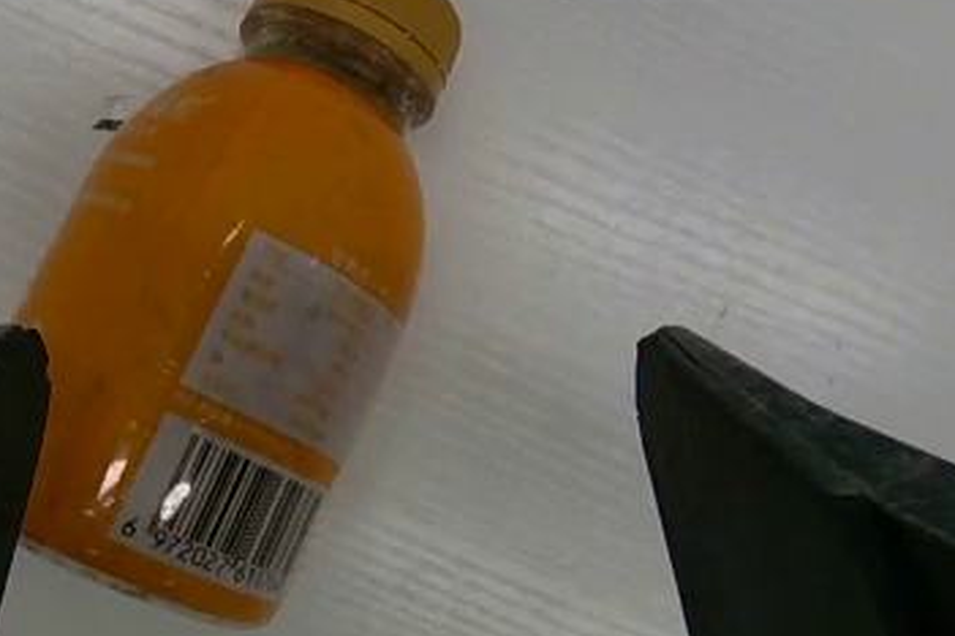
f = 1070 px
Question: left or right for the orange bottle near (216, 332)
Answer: left

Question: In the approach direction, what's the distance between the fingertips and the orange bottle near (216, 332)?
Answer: 0.8 centimetres

